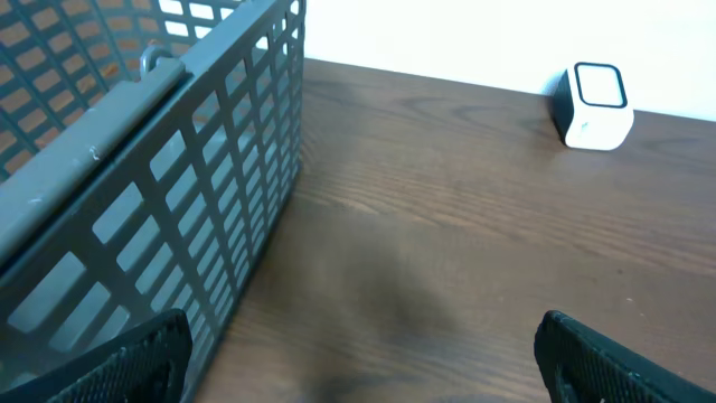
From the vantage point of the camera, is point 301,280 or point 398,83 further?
point 398,83

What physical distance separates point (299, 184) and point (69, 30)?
29.0 cm

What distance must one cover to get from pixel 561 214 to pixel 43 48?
0.608 meters

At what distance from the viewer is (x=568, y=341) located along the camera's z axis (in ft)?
0.264

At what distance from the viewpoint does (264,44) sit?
0.865 ft

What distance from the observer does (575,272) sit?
0.416 m

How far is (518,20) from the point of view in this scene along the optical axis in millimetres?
575

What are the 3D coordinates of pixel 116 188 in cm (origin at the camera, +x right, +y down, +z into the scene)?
(-8.6, -0.5, 12.8)

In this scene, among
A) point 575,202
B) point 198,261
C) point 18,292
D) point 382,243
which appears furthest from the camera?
point 575,202

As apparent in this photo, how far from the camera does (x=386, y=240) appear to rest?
0.429 m

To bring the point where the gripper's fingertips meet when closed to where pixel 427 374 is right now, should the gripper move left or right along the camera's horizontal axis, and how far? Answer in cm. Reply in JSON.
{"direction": "right", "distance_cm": 6.4}

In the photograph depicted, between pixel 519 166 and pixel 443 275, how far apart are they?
0.228m

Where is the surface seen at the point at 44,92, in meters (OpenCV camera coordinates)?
(-0.318, -0.110, 0.361)

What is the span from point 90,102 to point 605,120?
67.2cm

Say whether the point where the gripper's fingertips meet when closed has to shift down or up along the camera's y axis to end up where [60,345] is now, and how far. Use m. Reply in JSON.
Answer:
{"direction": "down", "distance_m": 0.021}

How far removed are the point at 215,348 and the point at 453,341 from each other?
0.746 ft

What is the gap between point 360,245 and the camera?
1.387 feet

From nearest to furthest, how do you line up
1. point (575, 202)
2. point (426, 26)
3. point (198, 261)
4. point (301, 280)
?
1. point (198, 261)
2. point (301, 280)
3. point (575, 202)
4. point (426, 26)

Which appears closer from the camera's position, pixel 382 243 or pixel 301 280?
pixel 301 280

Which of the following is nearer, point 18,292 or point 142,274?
point 18,292

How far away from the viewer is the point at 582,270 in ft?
1.371

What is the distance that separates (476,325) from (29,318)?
349mm

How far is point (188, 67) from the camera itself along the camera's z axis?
0.515 feet

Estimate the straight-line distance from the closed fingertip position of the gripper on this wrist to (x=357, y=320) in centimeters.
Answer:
28.3

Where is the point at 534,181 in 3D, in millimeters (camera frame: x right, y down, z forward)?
(243, -28, 506)

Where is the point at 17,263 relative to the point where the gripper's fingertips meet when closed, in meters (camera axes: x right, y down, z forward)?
(-0.093, -0.017, 0.003)

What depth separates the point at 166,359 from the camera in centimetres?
8.8
